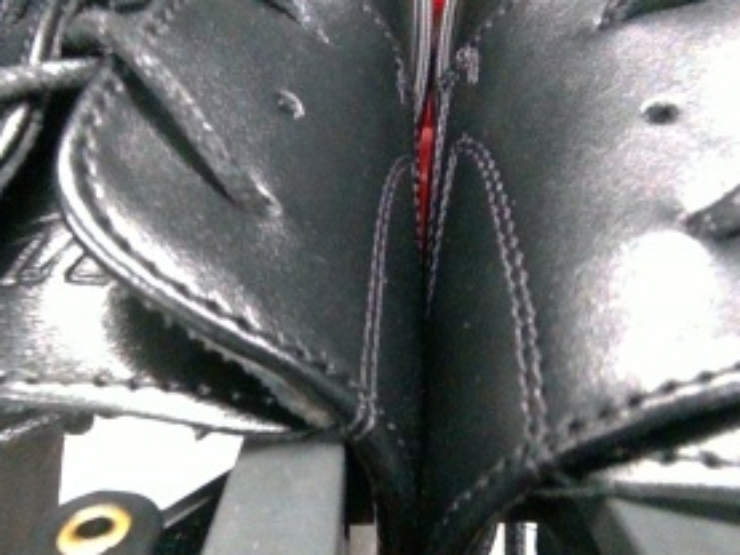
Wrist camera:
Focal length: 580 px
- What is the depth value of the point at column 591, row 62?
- Somewhere near 0.084 m.
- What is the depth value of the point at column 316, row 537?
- Somewhere near 0.056 m.
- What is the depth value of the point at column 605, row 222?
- Somewhere near 0.070 m.
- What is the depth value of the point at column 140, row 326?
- Somewhere near 0.065 m.
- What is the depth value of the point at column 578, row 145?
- Somewhere near 0.078 m.
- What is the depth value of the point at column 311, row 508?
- Somewhere near 0.059 m.
